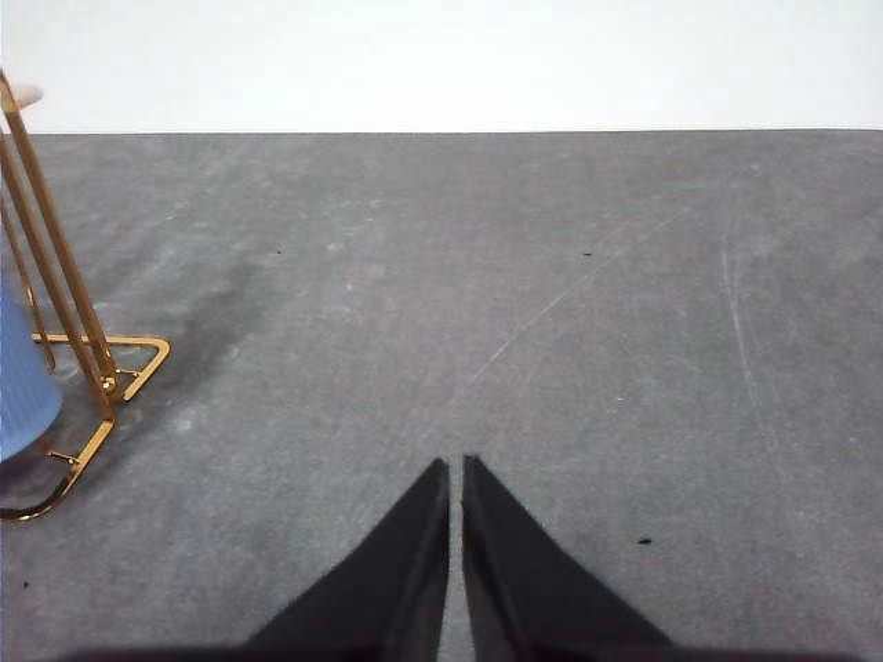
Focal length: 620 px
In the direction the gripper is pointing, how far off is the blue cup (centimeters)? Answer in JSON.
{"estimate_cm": 12.9}
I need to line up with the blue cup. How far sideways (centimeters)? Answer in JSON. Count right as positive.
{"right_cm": -17.7}
